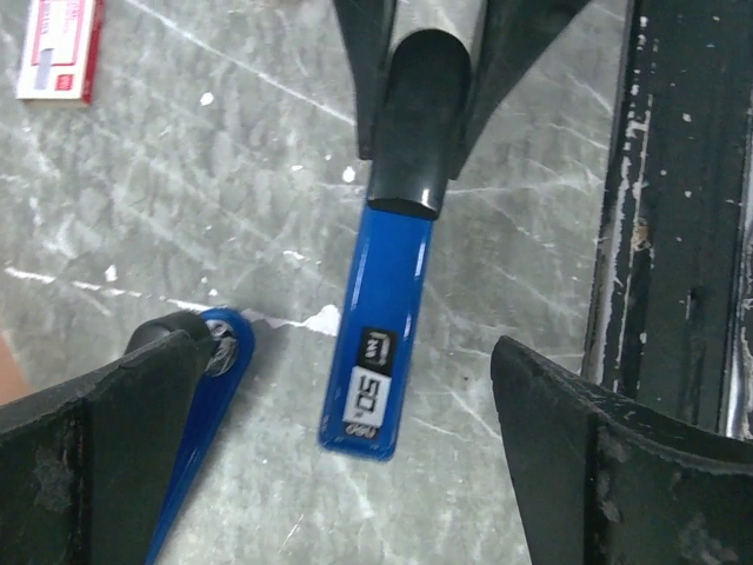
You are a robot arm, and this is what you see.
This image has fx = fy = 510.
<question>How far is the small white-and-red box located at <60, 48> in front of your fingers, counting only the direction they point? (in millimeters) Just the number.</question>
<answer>207</answer>
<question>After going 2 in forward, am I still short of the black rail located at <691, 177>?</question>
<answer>yes</answer>
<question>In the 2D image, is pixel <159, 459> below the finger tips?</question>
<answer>yes</answer>
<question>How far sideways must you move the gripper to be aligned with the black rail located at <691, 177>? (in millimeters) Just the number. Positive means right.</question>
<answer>173</answer>
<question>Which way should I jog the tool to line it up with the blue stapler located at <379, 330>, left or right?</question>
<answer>right</answer>
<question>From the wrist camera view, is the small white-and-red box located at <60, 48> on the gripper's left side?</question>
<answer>yes</answer>
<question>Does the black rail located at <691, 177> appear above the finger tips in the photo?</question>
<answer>yes</answer>
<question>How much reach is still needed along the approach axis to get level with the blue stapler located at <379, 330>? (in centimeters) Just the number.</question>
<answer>1.5</answer>
